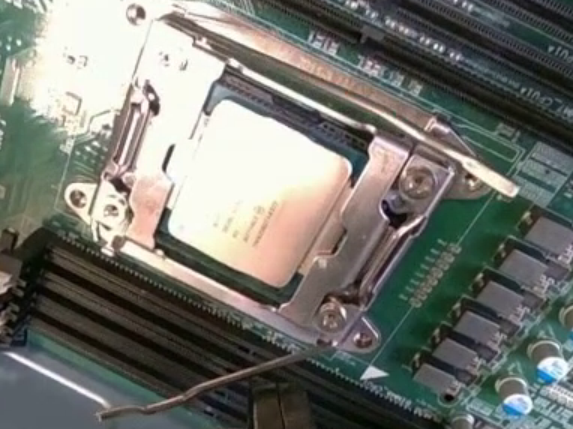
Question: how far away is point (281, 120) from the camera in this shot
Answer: roughly 14.8 centimetres

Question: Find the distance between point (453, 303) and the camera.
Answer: roughly 16.7 centimetres

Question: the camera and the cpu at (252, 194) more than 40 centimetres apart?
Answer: no

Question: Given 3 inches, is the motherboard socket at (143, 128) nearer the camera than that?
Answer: no

